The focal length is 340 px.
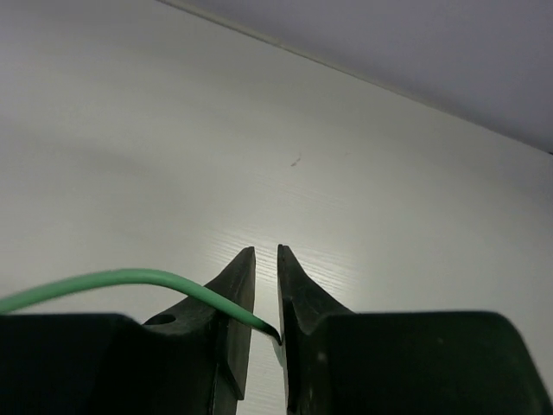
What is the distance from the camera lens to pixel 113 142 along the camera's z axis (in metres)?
0.423

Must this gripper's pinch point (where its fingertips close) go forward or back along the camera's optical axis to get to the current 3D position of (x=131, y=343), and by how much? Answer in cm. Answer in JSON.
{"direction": "back", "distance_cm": 11.4}

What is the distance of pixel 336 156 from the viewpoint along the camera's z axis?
1.613 ft

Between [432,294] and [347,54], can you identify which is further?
[347,54]

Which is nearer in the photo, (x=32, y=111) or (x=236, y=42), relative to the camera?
(x=32, y=111)

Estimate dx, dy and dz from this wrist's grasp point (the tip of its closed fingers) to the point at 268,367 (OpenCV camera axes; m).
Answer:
(-0.006, 0.155, 0.229)

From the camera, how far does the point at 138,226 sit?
0.396 m

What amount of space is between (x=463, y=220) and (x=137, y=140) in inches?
18.54

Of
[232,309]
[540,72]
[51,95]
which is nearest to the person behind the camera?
[232,309]

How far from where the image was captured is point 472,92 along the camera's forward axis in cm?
53.5

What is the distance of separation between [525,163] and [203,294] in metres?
0.661

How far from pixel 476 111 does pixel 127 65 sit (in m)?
0.549

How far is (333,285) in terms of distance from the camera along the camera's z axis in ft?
1.396

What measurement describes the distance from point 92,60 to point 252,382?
0.455 metres

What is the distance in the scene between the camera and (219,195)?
43.2cm

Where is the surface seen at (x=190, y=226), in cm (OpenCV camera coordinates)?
(-10.5, 2.0, 41.0)

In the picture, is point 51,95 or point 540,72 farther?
point 540,72

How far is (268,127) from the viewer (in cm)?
48.1

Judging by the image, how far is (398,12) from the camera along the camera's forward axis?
45.2cm

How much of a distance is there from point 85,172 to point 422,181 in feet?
1.505

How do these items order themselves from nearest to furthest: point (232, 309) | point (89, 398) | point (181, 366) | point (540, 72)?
point (89, 398) < point (181, 366) < point (232, 309) < point (540, 72)

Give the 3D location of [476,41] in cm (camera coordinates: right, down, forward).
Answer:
(27.0, -22.9, 46.0)

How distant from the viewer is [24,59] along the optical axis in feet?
1.418

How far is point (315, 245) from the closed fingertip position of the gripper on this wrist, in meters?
0.296

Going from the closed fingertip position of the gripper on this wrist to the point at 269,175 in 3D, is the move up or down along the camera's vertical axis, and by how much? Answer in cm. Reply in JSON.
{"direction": "up", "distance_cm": 6.5}

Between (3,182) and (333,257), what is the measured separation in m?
0.394

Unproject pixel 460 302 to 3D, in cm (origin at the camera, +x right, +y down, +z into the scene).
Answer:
(24.7, 12.5, 45.8)
